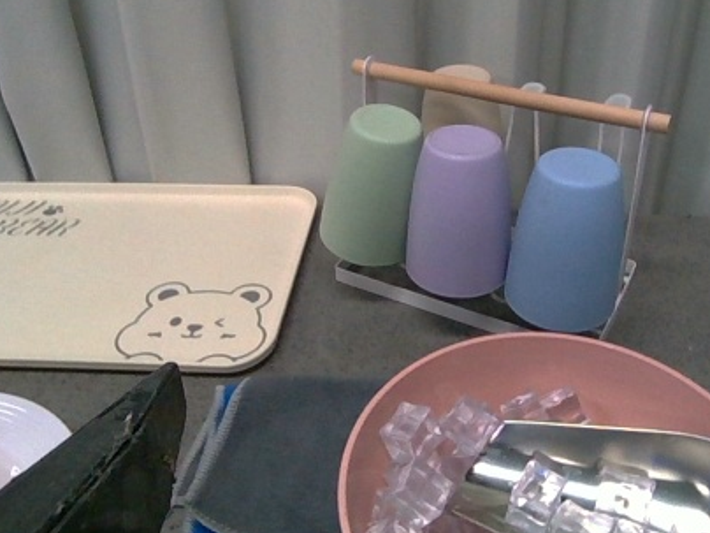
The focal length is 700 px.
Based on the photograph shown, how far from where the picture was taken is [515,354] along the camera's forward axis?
1.289ft

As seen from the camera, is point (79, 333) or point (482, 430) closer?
point (482, 430)

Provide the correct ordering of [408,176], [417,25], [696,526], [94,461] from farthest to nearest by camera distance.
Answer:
[417,25] → [408,176] → [696,526] → [94,461]

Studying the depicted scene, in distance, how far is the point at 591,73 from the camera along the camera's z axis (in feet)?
2.125

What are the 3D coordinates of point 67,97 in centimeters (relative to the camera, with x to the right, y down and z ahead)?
(-28.0, -16.6, 69.2)

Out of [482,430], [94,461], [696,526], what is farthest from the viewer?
[482,430]

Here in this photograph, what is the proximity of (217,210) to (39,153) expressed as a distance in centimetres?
19.5

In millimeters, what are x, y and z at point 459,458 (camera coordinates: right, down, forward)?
(52, 94, 347)

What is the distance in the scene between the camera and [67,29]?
26.07 inches

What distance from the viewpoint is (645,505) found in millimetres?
307

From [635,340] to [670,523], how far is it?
254 millimetres

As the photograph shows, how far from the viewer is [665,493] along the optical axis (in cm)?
30.8

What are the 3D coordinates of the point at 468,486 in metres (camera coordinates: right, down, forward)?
(0.054, 0.104, 0.336)

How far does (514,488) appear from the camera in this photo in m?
0.327

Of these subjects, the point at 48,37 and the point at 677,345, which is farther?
the point at 48,37

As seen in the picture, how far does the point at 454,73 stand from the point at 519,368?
294mm

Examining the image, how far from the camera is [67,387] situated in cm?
52.4

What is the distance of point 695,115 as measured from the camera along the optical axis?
66.5 centimetres

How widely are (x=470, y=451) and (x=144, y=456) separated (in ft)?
0.926

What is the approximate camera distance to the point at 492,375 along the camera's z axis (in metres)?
0.394

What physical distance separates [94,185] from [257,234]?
20.7 centimetres

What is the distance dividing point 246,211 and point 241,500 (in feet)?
1.164

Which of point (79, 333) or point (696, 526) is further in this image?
point (79, 333)
